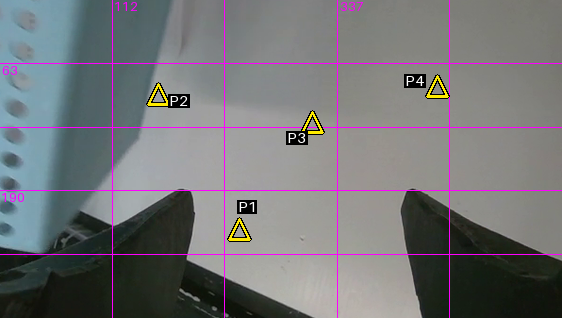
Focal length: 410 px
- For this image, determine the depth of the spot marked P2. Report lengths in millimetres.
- Approx. 555mm
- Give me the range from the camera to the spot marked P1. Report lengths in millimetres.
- Approx. 457mm
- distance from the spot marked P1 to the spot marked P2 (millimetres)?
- Approx. 225mm
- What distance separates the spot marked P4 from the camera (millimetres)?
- Approx. 345mm
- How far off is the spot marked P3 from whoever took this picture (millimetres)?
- Approx. 415mm
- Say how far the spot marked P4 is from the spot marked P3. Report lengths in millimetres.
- Approx. 127mm
